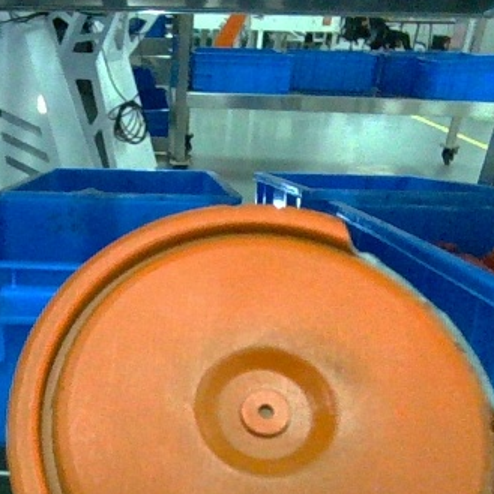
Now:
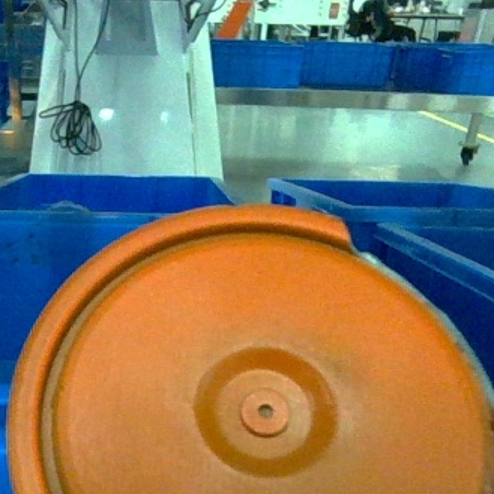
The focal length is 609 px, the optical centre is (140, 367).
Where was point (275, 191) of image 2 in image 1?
[259, 182]
